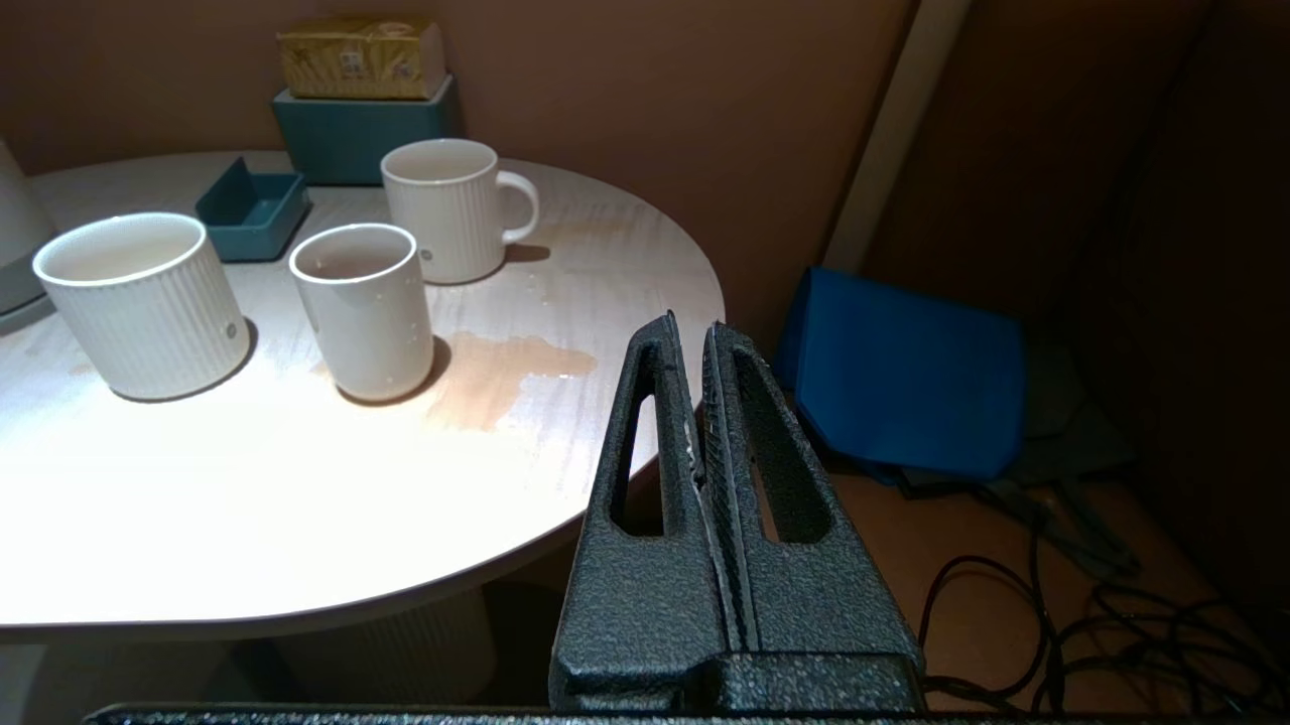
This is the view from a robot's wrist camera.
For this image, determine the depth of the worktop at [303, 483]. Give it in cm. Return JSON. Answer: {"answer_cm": 38.4}
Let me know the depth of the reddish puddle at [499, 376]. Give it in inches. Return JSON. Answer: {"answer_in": 18.5}
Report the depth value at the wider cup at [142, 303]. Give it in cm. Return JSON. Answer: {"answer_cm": 39.2}
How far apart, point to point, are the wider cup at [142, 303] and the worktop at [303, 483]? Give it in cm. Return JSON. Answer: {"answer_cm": 15.0}
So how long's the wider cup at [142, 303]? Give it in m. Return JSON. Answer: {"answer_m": 0.132}
